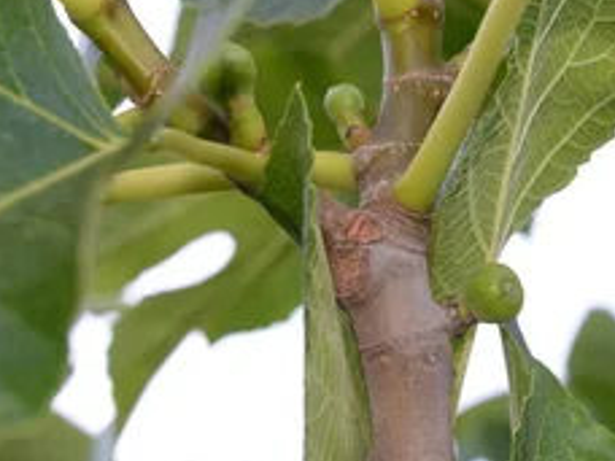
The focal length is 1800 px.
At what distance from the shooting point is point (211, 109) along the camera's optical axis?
564mm

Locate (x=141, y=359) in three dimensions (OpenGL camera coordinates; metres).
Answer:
(-0.09, -0.07, -1.00)

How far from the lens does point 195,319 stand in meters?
1.01

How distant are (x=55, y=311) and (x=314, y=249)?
0.50ft

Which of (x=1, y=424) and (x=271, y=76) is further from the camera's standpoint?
(x=271, y=76)

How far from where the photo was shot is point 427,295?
0.55m

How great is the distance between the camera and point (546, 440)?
540mm

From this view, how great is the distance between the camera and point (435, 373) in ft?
1.78

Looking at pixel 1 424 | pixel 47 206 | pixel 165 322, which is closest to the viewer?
pixel 1 424

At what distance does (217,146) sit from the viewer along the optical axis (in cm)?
55

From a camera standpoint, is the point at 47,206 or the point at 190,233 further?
the point at 190,233

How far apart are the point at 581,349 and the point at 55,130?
0.82m

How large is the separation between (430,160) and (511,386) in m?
0.08

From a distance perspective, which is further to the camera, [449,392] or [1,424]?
[449,392]

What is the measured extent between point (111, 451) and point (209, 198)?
0.16 m

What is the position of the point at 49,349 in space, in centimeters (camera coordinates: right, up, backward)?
(-5, -2, -36)

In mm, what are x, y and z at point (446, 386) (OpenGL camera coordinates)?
(42, -47, -544)

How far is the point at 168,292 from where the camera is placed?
1.00m

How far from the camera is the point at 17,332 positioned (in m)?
0.37

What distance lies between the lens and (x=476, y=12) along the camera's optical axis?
104cm

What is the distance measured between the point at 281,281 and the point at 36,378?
67cm

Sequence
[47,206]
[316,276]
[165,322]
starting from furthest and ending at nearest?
1. [165,322]
2. [316,276]
3. [47,206]

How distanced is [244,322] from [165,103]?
63cm
